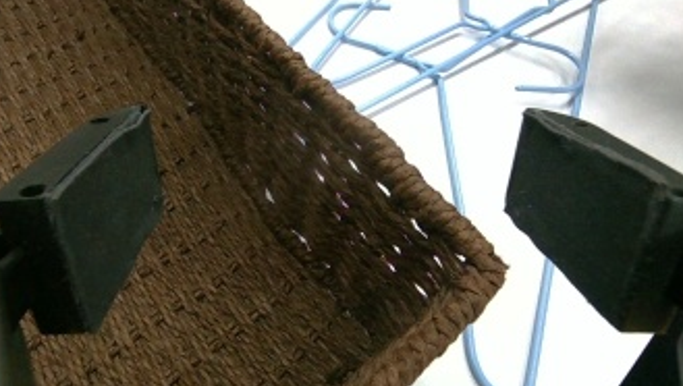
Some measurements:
### Can you tell how much farther the camera is from pixel (302, 9) than from pixel (98, 266)?
27.7cm

### Distance of pixel (474, 368) from camera < 47cm?
yes

### If I'm looking through this camera, how far away is pixel (648, 297)?
7.6cm

### Check whether the distance from the camera to pixel (569, 293) exceeds 10cm.
yes

### Next, the distance between pixel (302, 9) and pixel (569, 293).
27.2cm

### which of pixel (169, 247) and pixel (603, 250) does the camera see from farther away
pixel (169, 247)

